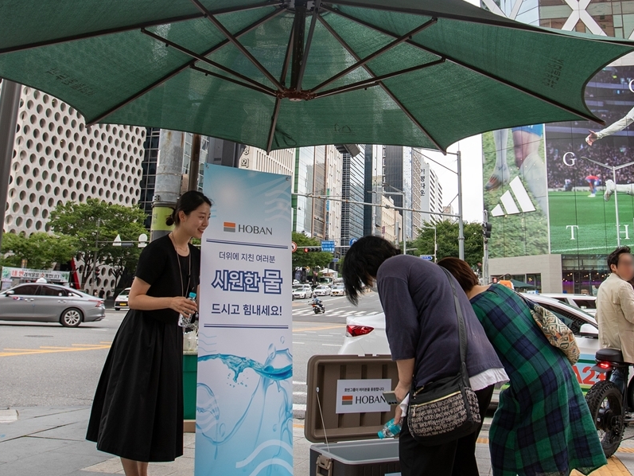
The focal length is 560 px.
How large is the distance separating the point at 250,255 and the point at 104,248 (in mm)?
50442

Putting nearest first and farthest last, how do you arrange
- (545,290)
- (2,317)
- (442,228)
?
(2,317) < (545,290) < (442,228)

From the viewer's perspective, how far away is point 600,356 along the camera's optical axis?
478cm

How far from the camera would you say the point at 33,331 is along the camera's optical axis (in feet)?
60.2

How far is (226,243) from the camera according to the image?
3.65 meters

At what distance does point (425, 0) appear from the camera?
8.62 ft

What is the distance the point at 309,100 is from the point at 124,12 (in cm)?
154

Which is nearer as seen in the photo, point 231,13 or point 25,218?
point 231,13

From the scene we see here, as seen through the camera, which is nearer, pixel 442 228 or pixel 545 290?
pixel 545 290

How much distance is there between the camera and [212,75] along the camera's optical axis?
4.02 m

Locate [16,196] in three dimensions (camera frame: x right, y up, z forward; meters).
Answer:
(-30.68, 4.24, 61.81)

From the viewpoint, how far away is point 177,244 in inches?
144

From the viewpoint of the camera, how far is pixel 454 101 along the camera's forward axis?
13.4ft

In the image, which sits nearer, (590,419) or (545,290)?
(590,419)

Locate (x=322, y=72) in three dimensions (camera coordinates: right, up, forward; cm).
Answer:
(5, 122, 419)

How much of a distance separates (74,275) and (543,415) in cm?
5160

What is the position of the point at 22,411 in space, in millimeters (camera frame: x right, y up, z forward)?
(-3270, -1957, 6652)

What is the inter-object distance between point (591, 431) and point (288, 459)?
6.24 feet

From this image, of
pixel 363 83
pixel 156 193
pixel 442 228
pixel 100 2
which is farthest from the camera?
pixel 442 228

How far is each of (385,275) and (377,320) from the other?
451 centimetres

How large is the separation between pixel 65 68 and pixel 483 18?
2604 millimetres

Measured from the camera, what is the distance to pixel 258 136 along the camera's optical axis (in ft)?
15.9

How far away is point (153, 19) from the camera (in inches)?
133
